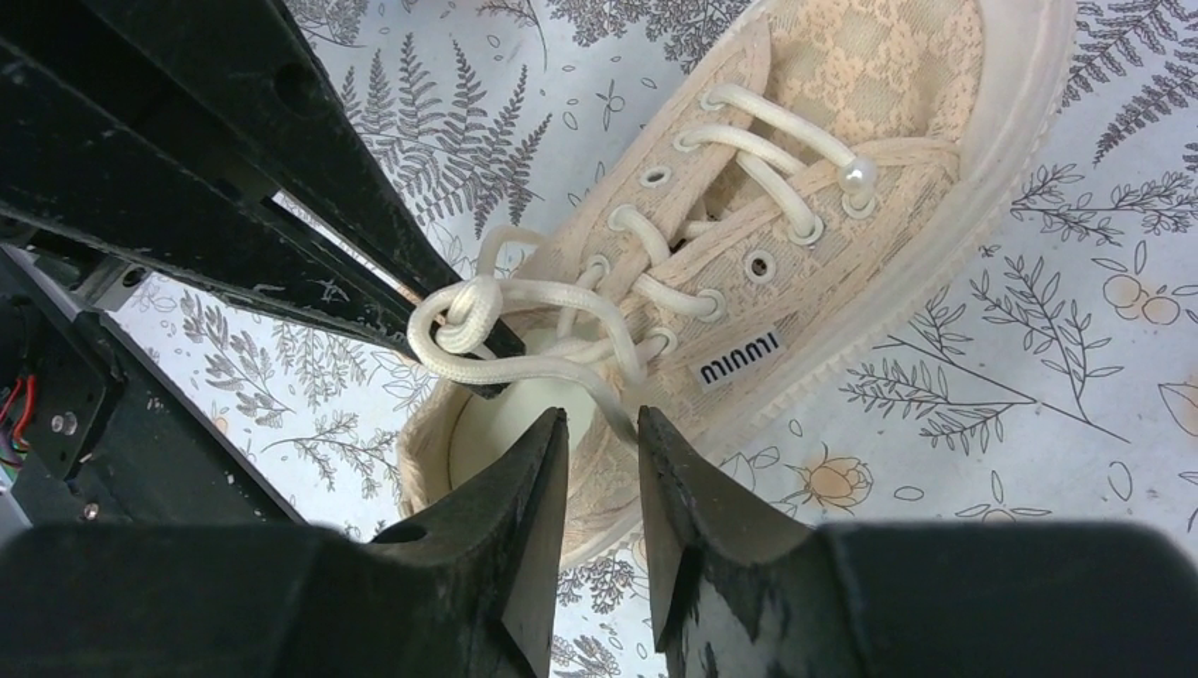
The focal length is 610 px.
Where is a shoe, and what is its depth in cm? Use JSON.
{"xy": [800, 198], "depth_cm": 15.3}
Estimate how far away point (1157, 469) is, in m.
0.17
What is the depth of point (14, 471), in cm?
38.7
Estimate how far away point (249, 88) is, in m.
0.10
